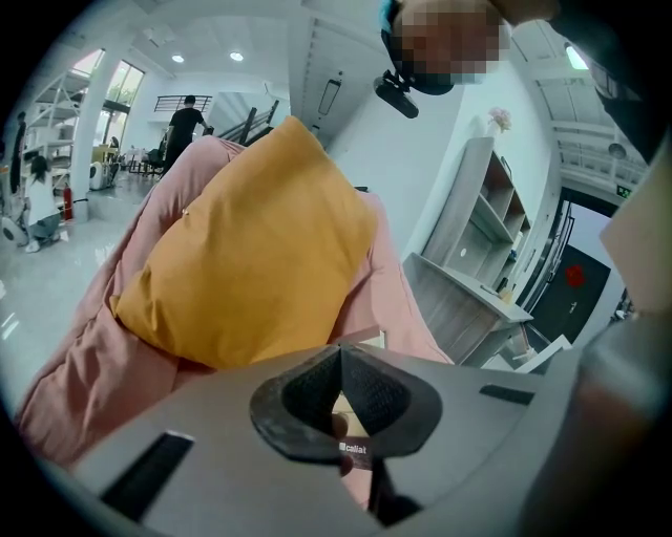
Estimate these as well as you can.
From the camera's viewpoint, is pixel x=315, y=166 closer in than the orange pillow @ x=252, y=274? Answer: no
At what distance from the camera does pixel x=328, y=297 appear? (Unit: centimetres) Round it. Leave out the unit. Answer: 29
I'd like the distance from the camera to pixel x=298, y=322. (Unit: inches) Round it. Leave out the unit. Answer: 10
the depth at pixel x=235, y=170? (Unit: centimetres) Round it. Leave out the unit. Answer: 18
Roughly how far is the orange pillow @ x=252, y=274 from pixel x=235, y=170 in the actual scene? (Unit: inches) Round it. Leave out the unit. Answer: 6
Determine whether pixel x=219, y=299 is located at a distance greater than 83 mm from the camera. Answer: yes
